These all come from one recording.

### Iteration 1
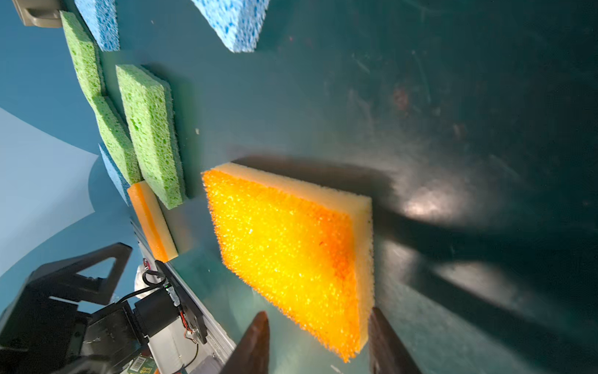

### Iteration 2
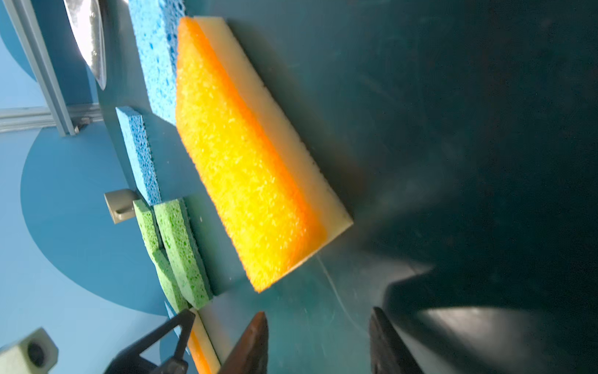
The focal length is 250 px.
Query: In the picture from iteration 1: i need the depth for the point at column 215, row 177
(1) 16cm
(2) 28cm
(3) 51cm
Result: 1
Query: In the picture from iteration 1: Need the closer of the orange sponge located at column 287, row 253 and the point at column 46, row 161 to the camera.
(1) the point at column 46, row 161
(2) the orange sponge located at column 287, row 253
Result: 2

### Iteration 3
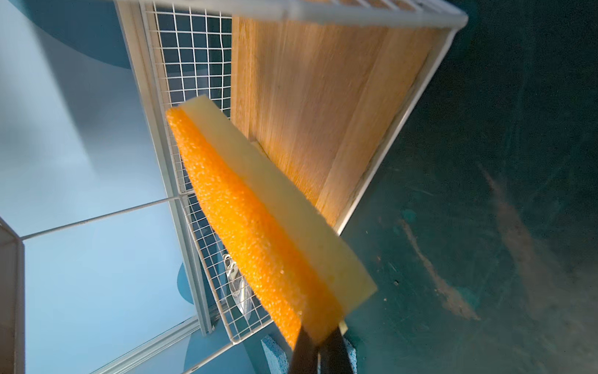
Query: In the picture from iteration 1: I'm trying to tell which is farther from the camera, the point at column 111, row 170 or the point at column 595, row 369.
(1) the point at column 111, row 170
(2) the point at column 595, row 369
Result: 1
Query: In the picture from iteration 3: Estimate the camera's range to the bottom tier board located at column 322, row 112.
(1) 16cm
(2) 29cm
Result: 1
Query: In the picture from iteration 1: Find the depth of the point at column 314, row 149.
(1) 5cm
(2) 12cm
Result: 2
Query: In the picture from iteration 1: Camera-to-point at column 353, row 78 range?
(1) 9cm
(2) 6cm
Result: 1
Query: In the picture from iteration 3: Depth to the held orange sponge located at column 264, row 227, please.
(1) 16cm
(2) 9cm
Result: 2
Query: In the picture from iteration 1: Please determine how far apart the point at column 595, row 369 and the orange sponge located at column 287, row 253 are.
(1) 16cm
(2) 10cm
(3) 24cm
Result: 2
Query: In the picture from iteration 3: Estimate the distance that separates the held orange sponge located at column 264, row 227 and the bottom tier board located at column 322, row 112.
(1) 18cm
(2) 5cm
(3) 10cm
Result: 3
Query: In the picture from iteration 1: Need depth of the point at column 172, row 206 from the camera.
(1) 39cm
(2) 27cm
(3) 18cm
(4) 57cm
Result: 2
